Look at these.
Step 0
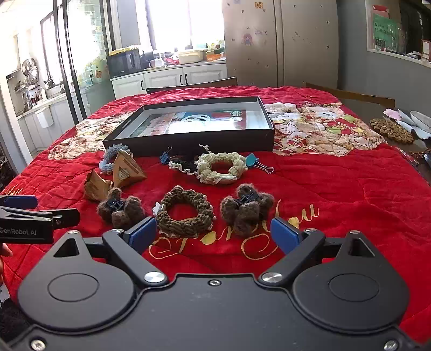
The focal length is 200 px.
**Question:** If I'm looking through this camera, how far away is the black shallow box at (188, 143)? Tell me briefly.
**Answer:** Somewhere near 33.6 cm.

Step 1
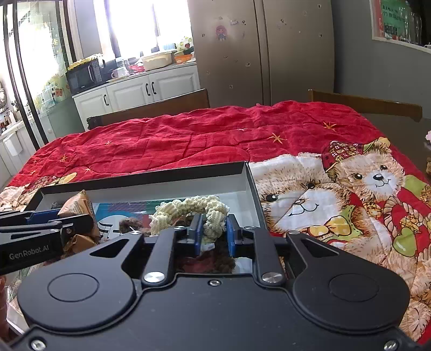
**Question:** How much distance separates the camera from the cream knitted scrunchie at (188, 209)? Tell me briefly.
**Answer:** Maybe 15.5 cm.

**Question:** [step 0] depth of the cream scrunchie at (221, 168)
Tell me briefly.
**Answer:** Estimated at 29.2 cm.

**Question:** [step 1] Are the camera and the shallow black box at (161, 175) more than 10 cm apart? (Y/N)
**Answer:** Y.

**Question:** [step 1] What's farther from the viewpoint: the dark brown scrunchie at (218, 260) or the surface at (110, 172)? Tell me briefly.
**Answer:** Probably the surface at (110, 172).

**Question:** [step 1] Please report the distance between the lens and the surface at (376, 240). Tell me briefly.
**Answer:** About 14.3 cm.

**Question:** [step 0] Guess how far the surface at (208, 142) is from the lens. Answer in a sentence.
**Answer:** That's 33.2 cm.

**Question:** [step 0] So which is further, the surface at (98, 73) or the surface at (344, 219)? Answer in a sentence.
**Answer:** My answer is the surface at (98, 73).

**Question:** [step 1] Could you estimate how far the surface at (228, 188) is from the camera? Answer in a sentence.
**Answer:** Its depth is about 22.2 cm.

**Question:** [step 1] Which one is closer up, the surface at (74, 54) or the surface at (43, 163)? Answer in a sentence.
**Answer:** The closer one is the surface at (43, 163).

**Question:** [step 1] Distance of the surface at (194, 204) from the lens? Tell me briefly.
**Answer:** Estimated at 15.7 cm.

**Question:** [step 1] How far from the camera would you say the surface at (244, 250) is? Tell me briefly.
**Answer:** 8.8 cm or so.

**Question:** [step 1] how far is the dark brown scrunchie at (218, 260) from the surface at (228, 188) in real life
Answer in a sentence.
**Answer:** It comes to 10.2 cm.

